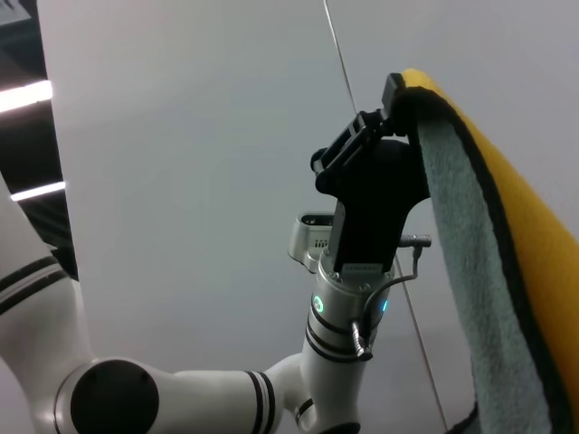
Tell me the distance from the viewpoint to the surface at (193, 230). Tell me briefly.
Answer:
The distance from the camera to the surface at (193, 230) is 0.655 m.
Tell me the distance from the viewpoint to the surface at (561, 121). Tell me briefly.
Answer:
The distance from the camera to the surface at (561, 121) is 0.649 m.
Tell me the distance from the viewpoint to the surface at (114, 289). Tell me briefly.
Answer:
The distance from the camera to the surface at (114, 289) is 0.651 m.
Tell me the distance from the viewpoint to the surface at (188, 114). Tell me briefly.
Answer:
The distance from the camera to the surface at (188, 114) is 0.681 m.
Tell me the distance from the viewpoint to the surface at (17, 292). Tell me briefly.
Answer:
The distance from the camera to the surface at (17, 292) is 0.374 m.
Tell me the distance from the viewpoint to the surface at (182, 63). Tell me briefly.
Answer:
The distance from the camera to the surface at (182, 63) is 0.690 m.
